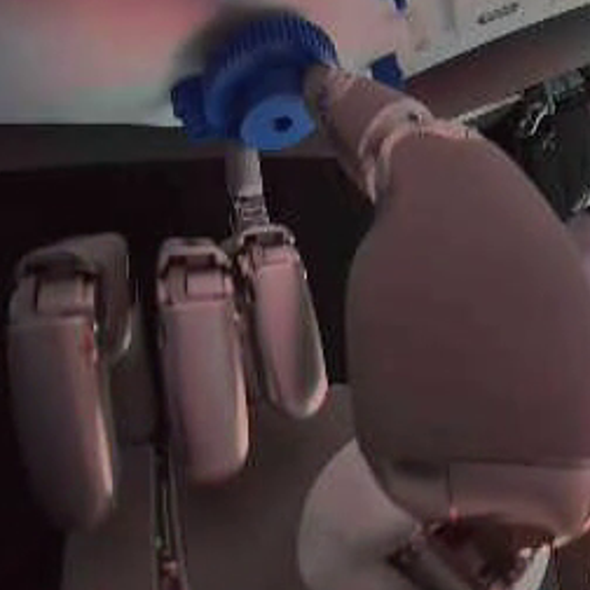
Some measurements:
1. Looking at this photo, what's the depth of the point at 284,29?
95 mm
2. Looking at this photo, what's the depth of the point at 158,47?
97 mm
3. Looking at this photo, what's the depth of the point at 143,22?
81 mm
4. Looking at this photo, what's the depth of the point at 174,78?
123 mm
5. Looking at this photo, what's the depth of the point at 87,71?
92 mm
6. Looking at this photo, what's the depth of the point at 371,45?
148 mm
